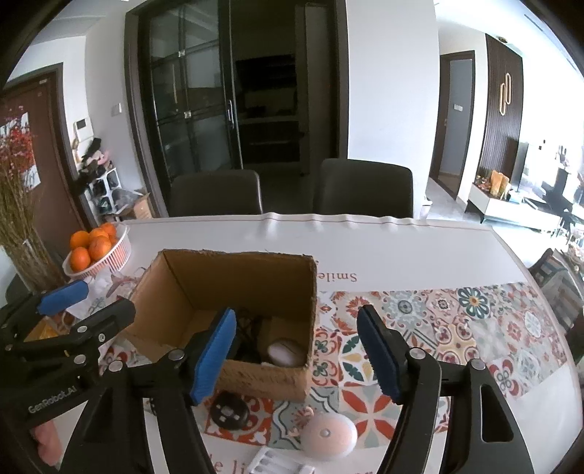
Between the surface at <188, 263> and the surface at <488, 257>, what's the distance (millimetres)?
737mm
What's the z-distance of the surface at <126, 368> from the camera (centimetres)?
6.5cm
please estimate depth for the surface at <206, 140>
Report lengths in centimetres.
140.0cm
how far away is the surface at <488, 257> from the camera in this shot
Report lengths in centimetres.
47.3cm
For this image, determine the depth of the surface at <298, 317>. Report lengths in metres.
0.354m
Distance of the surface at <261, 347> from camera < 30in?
Yes
